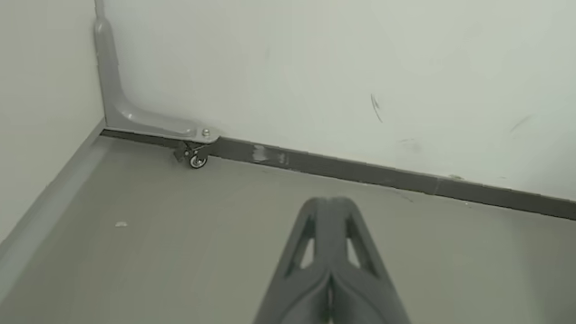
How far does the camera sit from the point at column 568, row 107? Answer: 736 millimetres
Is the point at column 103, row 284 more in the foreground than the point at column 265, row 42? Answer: Yes
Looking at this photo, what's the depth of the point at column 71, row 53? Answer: 718 millimetres
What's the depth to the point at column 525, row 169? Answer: 823 millimetres
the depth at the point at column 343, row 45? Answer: 754 millimetres
